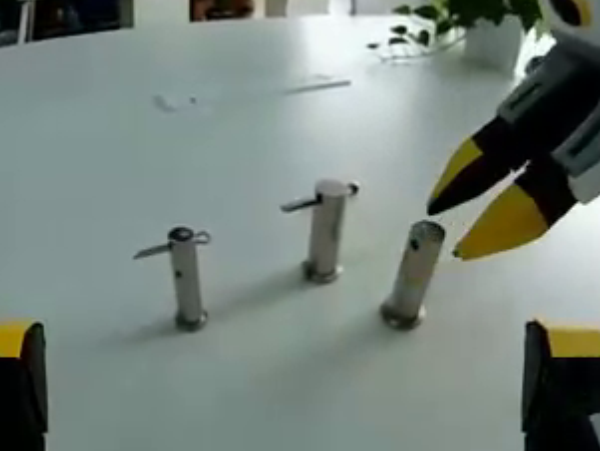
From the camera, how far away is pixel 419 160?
0.42m

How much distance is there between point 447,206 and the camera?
0.23 metres

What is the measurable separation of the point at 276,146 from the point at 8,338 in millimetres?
358

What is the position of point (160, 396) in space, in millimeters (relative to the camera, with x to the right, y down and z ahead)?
(-66, 87, 191)

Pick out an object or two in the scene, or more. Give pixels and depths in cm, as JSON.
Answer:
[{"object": "pins", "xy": [190, 276], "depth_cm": 20.6}]

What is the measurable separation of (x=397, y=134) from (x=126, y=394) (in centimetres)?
39.5

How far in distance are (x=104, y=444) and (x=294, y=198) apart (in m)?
0.24

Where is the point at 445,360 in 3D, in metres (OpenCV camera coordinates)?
(0.081, 0.078, 0.222)

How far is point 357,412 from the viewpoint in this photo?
19.4cm

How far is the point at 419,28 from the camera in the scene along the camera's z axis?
94.8 centimetres

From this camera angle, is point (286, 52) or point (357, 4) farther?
point (357, 4)

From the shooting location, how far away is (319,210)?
241 mm

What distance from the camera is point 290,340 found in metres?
0.23

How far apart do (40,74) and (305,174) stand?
525mm

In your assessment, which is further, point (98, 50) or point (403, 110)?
point (98, 50)

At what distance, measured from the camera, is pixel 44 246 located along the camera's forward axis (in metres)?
0.26

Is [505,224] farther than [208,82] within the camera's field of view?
No

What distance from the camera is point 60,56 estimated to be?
67.6cm
